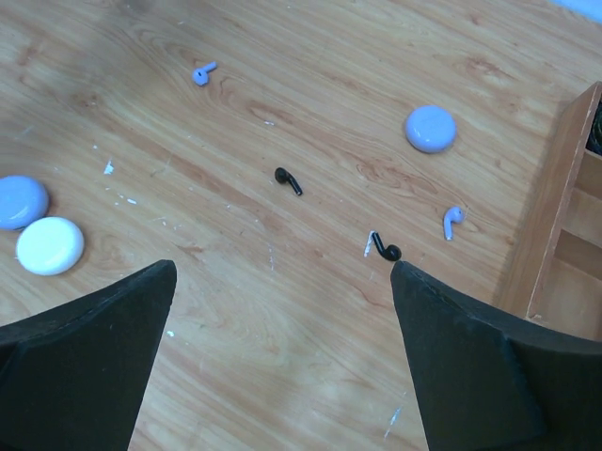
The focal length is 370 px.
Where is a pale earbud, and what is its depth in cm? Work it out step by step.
Location: (454, 215)
Opposite edges: (444, 233), (459, 208)
Span in pixels = √((459 − 444)² + (233 − 208)²) = 29 px
Real span ≈ 2.8 cm
Depth = focal length × real span ÷ span in pixels = 370 × 2.8 ÷ 29 = 35.7 cm
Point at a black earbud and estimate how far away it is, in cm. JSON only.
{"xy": [283, 178], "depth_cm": 34.0}
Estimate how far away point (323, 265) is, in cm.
32.5
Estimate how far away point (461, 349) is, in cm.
8.9
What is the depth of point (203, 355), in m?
0.294
